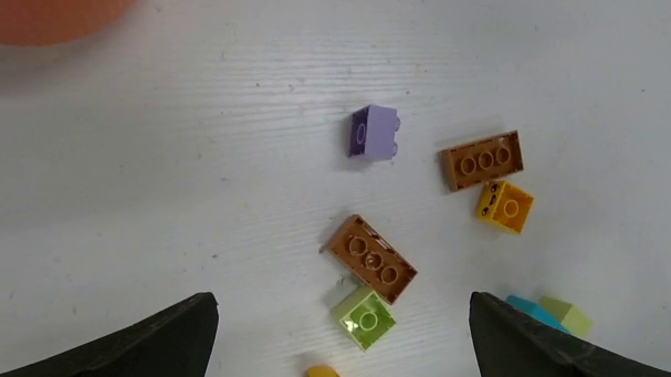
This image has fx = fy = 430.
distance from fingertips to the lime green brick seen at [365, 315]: 15.5 cm
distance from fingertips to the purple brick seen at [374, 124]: 15.6 cm
